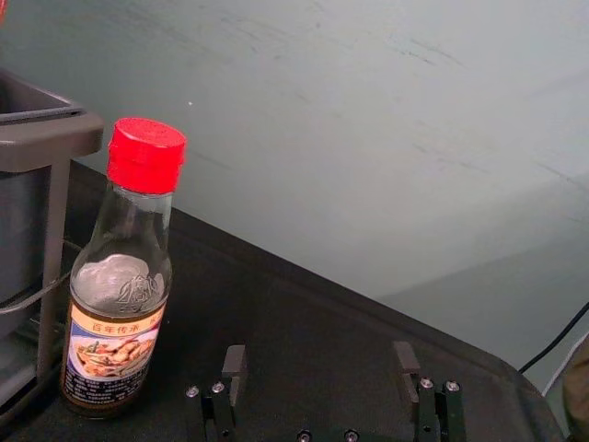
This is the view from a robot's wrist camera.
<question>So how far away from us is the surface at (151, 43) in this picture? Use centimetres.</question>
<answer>66.0</answer>
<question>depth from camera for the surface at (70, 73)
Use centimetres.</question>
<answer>72.3</answer>
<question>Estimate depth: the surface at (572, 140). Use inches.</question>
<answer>22.8</answer>
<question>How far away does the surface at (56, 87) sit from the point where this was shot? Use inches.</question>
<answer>29.3</answer>
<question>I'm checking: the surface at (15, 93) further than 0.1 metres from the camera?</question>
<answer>yes</answer>
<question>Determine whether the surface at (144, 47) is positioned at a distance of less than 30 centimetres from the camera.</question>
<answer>no</answer>
